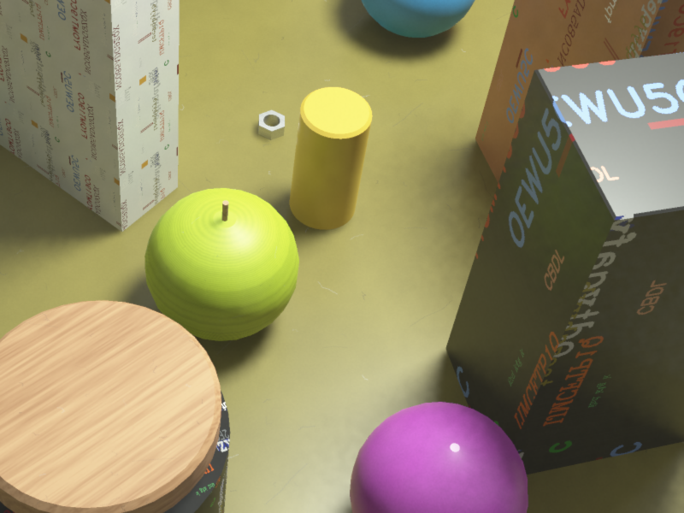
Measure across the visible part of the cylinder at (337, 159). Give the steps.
Physical size: about 3.0 cm
Edge pixels: (295, 154), (362, 162)
Size in the image = sqrt((362 - 295)^2 + (162 - 154)^2) = 67 px
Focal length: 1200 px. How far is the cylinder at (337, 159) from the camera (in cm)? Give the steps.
Distance = focal length * physical size / size in the image = 1200 * 3.0 / 67 = 53.7 cm
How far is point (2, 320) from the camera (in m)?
0.518
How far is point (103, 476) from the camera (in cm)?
35.7
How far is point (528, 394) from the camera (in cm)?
45.0
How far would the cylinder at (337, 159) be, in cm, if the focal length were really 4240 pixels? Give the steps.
Distance = focal length * physical size / size in the image = 4240 * 3.0 / 67 = 189.9 cm
